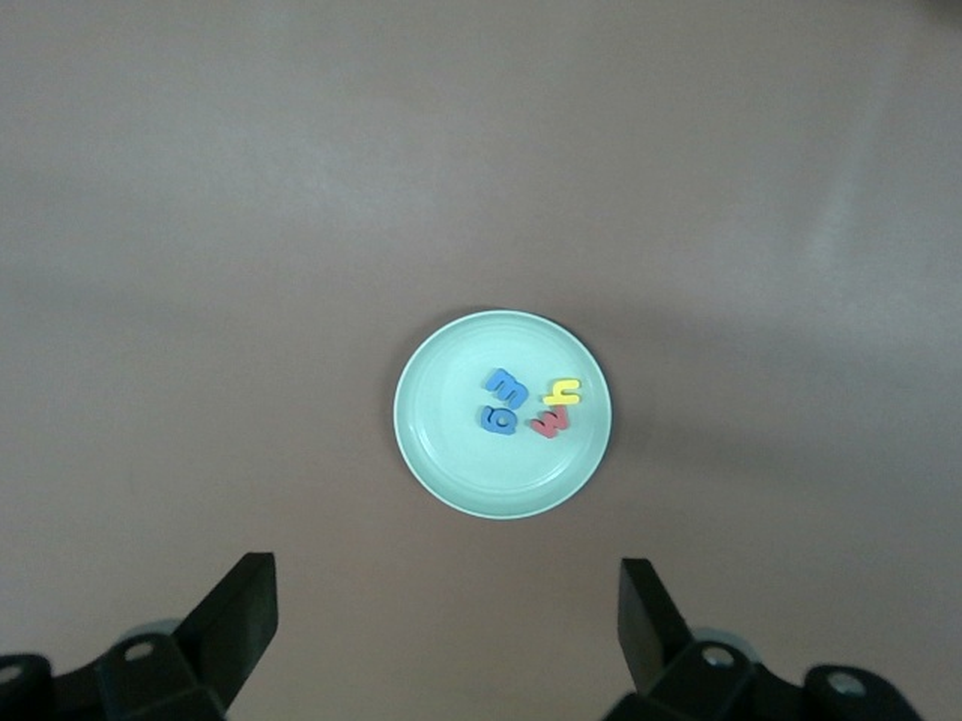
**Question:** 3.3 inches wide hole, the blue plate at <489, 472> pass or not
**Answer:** nope

